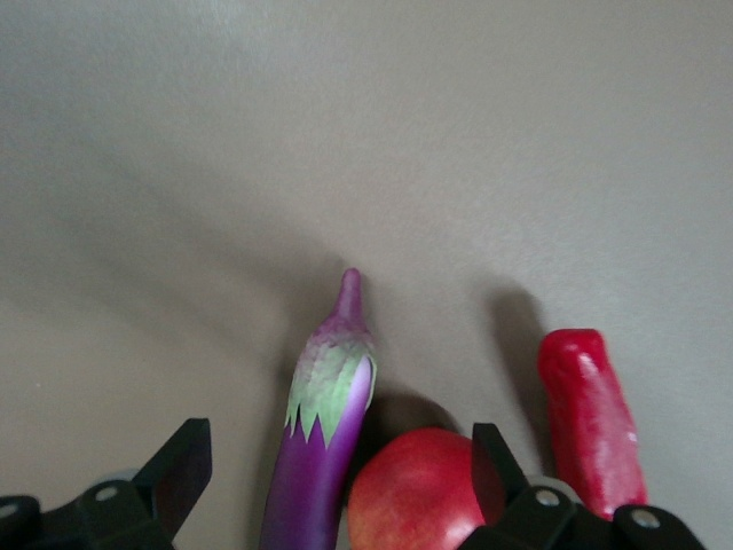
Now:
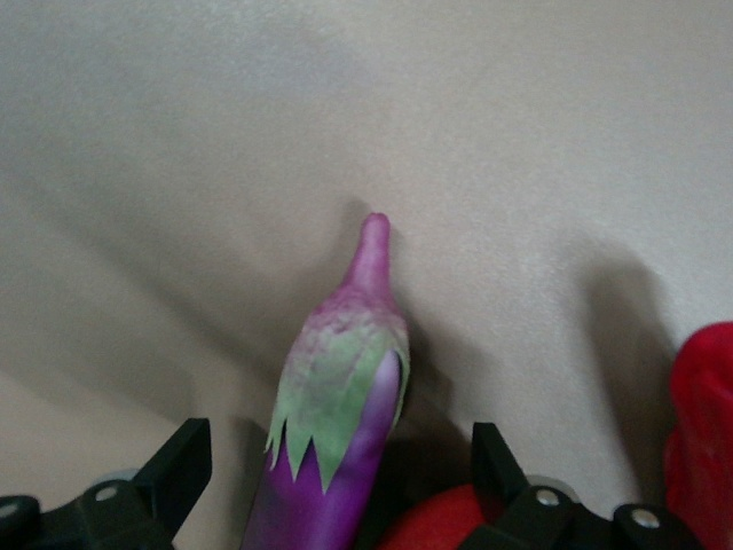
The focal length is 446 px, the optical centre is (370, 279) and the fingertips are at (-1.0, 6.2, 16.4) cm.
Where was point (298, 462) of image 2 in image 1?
[308, 431]
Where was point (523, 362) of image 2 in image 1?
[453, 357]
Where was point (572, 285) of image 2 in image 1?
[481, 306]
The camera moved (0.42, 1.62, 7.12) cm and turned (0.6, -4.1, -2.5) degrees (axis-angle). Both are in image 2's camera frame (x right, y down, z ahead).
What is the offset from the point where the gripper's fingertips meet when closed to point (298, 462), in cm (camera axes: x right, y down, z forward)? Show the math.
Match in image 1: (308, 431)
Lens distortion: small
Without the rotation = (308, 431) rotated by (-0.6, 4.1, 2.5) degrees = (333, 433)
Shift in x = 333 - 298 = 35 px
Pixels from centre = 333 - 370 = -37 px
Depth = (focal length * move right - pixels from centre * move ahead) / shift = (446 * 0.42 - (-37) * 7.12) / 35 = (187.32 - (-263.44)) / 35 = 450.76 / 35 = 12.9 cm
Right of the camera = (x - centre x) * depth / focal length = (298 - 370) * 12.9 / 446 = -2.1 cm
Down from the camera = (y - centre y) * depth / focal length = (462 - 279) * 12.9 / 446 = 5.3 cm
Offset = (right, down, depth) - fingertips = (-2.1, 5.3, 12.9) - (-1.0, 6.2, 16.4) = (-1.1, -0.9, -3.5) cm
If I closed now, would that point be between the fingertips? maybe
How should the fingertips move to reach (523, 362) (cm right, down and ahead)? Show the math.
Match in image 1: (453, 357)
Lens distortion: small
Without the rotation = (453, 357) rotated by (-0.6, 4.1, 2.5) degrees = (483, 367)
Shift in x = 483 - 523 = -40 px
Pixels from centre = 483 - 370 = 113 px
Depth = (focal length * move right - pixels from centre * move ahead) / shift = (446 * 0.42 - 113 * 7.12) / (-40) = (187.32 - 804.56) / (-40) = -617.24 / (-40) = 15.4 cm
Right of the camera = (x - centre x) * depth / focal length = (523 - 370) * 15.4 / 446 = 5.3 cm
Down from the camera = (y - centre y) * depth / focal length = (362 - 279) * 15.4 / 446 = 2.9 cm
Offset = (right, down, depth) - fingertips = (5.3, 2.9, 15.4) - (-1.0, 6.2, 16.4) = (6.3, -3.3, -1.0) cm
If I closed now, would that point be between the fingertips? no
